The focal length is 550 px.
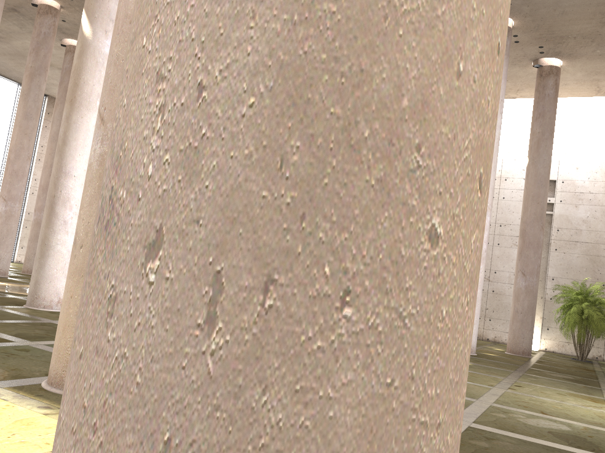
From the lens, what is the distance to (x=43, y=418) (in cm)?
444

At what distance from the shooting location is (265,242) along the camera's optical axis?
0.79 metres

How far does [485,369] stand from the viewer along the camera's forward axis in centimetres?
1291

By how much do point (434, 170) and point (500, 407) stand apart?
822 centimetres

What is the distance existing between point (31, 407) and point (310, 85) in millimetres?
4868

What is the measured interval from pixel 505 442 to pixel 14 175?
1927 cm

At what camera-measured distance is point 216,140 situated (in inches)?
32.5

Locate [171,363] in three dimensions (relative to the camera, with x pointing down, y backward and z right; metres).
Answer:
(0.20, -0.79, -0.19)

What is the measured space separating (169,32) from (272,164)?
1.01ft

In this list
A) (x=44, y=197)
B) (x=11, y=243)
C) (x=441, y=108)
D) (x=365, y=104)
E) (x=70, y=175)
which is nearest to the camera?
(x=365, y=104)

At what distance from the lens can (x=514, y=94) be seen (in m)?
23.1

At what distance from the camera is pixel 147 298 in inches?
32.6

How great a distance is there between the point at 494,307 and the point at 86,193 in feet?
71.2

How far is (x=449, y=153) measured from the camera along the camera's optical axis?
890 millimetres

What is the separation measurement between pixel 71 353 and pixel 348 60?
70 cm

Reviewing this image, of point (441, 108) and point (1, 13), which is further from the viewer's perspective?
point (1, 13)

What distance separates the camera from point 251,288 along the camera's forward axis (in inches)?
30.9

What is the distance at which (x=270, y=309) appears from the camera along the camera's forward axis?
2.56 ft

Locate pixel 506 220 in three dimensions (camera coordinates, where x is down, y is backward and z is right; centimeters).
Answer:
(-29, -2440, 912)

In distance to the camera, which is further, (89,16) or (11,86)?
(11,86)

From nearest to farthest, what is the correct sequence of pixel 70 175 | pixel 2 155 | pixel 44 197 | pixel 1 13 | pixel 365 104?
pixel 365 104 → pixel 70 175 → pixel 1 13 → pixel 44 197 → pixel 2 155

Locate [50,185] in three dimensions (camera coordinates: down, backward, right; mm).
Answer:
(-914, -11965, -5544)

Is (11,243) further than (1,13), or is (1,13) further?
(11,243)
